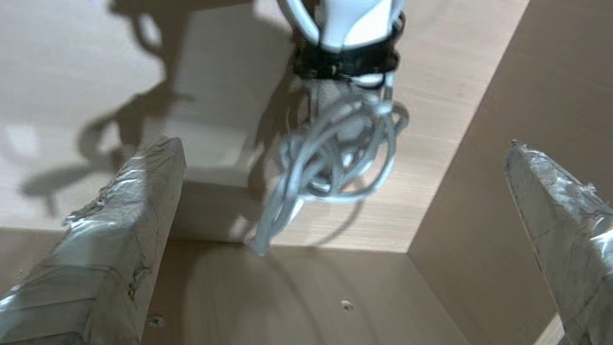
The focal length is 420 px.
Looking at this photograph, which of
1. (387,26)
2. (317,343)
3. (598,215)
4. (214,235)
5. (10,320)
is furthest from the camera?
(214,235)

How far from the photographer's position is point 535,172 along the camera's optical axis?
10.3cm

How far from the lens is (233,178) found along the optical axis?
0.855 feet

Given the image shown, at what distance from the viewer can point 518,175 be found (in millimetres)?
111

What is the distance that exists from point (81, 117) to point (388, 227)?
21.7 centimetres

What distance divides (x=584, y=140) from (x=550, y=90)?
3.7 centimetres

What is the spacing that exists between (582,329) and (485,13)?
0.703ft

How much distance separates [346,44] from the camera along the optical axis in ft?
0.621

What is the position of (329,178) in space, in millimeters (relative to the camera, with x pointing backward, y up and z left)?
(-223, -3, -12)

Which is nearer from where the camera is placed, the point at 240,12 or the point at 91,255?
the point at 91,255

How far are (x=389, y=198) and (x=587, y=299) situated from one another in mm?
221

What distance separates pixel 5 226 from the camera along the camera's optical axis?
23.6 centimetres

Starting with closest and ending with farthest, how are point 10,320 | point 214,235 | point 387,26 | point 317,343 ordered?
point 10,320, point 387,26, point 317,343, point 214,235

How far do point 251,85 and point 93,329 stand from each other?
18.1 cm

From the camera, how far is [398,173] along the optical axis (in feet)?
0.966

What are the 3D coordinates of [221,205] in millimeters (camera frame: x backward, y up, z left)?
(-268, -21, 54)

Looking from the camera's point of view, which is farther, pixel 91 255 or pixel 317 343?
pixel 317 343

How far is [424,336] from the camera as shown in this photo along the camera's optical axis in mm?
259

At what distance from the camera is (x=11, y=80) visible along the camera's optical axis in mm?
203

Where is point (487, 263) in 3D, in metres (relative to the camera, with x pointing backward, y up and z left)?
(-0.260, -0.057, -0.114)

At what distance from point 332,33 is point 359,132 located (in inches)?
1.98

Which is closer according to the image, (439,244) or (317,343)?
(317,343)

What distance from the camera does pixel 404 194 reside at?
306 mm
